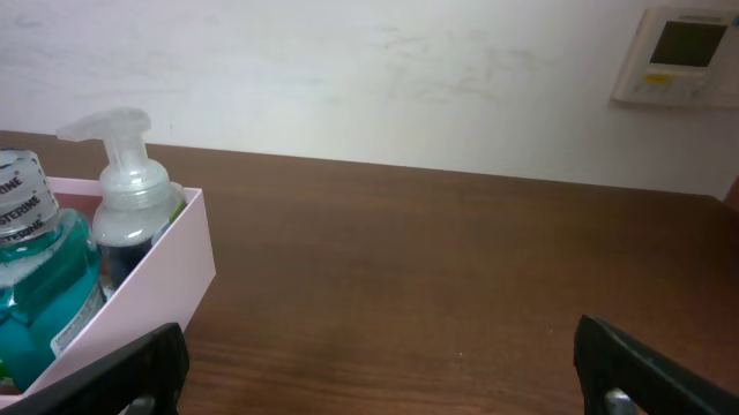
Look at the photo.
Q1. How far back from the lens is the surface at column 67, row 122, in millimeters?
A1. 624 mm or so.

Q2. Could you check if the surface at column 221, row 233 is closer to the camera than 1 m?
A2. Yes.

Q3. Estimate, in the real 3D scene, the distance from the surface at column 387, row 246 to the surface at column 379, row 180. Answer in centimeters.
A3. Around 17.0 cm, point to point.

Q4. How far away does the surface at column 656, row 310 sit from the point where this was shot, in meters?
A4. 0.361 m from the camera.

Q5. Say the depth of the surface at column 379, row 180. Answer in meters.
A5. Roughly 0.573 m from the viewpoint.

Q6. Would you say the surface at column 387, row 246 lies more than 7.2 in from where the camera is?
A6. Yes.

